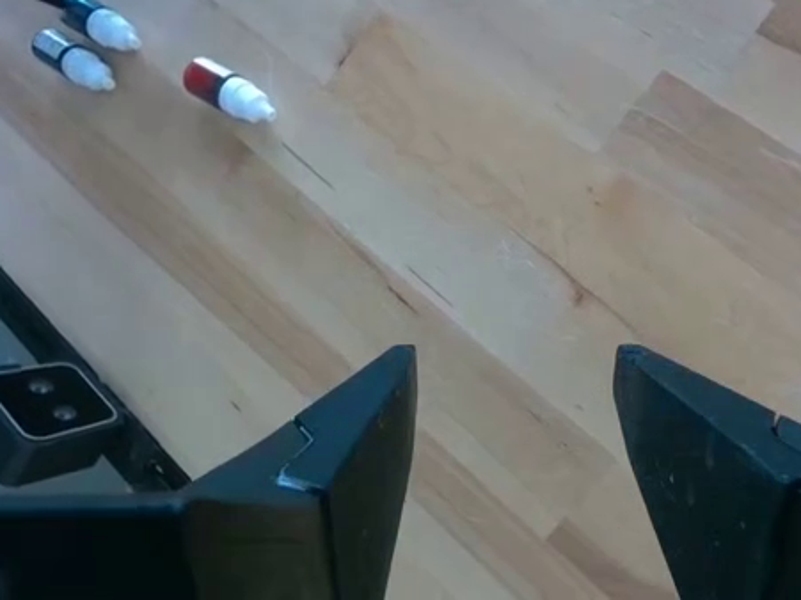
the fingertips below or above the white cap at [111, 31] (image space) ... below
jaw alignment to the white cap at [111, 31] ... 0.196 meters left, 0.071 meters up
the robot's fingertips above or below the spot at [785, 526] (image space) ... above
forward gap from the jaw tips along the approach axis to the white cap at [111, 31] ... 0.222 meters
